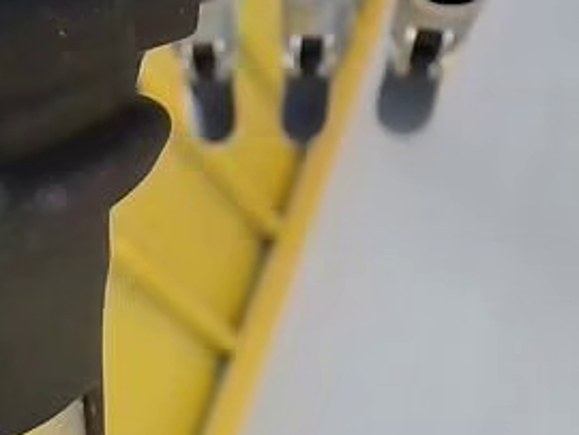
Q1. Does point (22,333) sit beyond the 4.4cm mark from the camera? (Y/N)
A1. Y.

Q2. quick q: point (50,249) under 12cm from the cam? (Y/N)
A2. Y.

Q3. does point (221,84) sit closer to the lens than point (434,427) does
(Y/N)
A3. Y.

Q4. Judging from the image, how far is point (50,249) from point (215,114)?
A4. 10.0cm.

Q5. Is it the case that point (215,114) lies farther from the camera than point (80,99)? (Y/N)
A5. Y.

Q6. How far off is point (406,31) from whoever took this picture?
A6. 15.3cm.

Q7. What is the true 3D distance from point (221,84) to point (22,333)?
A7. 9.8cm.

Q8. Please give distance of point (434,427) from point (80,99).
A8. 94.1cm.

